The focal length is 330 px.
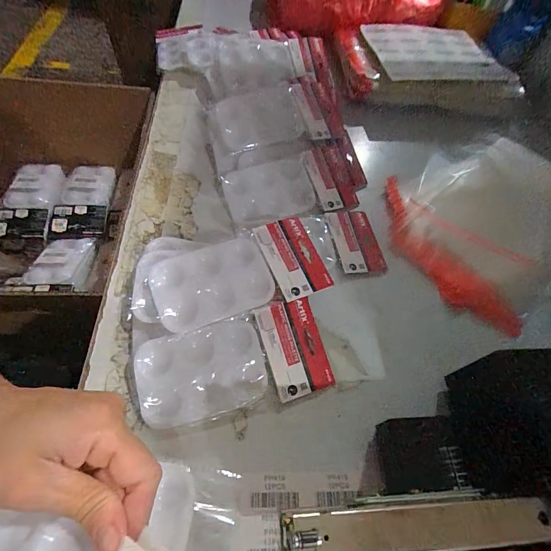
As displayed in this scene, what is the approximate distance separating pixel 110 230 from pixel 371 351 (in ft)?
1.792

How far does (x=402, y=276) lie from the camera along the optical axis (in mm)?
434

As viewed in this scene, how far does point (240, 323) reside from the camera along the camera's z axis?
13.72 inches

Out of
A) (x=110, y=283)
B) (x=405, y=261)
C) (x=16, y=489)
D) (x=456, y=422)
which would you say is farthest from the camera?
(x=405, y=261)

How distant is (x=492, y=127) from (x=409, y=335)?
1.456 feet

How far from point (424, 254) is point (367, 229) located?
0.083 meters

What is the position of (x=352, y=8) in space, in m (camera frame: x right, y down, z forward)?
(0.153, -0.527, 0.656)

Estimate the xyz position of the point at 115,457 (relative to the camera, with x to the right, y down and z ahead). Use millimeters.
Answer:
(-79, 90, 163)

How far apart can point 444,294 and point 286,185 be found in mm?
256

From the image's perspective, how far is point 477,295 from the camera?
1.386 ft

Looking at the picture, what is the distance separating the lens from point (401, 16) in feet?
2.270

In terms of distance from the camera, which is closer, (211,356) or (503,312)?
(211,356)

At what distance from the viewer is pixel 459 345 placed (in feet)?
1.277

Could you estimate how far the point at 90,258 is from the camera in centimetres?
60.7

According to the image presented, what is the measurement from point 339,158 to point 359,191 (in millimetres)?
59

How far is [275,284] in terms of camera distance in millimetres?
369

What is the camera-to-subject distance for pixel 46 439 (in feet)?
0.514

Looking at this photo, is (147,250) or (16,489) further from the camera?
(147,250)

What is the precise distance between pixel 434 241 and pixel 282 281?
0.239 metres

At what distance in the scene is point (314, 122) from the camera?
1.636 feet

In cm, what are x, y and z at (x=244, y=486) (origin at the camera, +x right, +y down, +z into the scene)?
(-2.8, 19.2, 30.3)

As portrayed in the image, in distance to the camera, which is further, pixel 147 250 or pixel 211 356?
pixel 147 250

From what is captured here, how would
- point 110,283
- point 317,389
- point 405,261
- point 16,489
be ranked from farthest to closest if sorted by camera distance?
point 405,261
point 110,283
point 317,389
point 16,489
